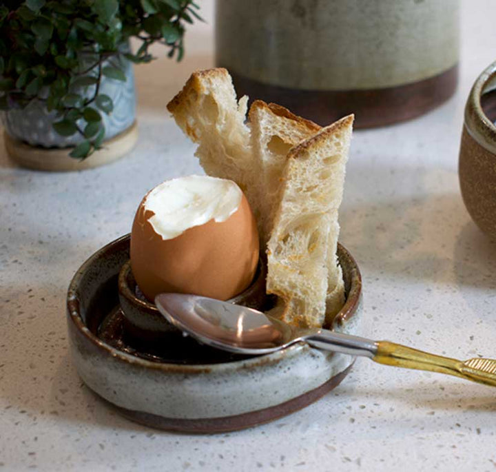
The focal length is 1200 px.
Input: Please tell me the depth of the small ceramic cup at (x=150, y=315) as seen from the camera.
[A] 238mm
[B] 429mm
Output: B
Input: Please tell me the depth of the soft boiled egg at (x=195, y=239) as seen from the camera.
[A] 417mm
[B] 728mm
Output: A
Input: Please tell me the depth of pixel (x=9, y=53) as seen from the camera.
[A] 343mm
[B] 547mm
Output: B
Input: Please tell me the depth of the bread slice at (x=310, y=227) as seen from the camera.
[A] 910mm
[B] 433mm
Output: B
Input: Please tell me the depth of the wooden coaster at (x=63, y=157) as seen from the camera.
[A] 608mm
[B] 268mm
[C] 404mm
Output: A
